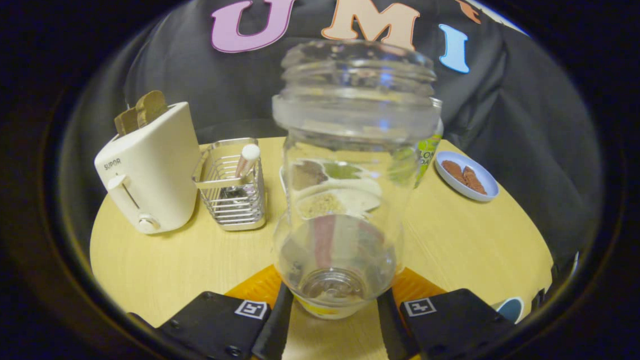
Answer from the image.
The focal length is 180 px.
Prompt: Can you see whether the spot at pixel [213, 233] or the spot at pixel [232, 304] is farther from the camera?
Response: The spot at pixel [213, 233] is further away.

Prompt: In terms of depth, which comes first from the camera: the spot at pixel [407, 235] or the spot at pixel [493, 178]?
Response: Should be the spot at pixel [407, 235].

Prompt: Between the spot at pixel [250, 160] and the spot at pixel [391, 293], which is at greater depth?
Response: The spot at pixel [250, 160] lies farther out.

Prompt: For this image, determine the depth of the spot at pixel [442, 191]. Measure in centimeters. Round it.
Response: 33 centimetres from the camera.

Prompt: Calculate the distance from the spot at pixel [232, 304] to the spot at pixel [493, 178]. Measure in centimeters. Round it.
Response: About 58 centimetres, straight-line.

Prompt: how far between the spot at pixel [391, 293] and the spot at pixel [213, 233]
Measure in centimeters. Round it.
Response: 23 centimetres or so.

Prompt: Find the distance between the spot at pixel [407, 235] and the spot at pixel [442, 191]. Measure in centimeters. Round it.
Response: About 17 centimetres.

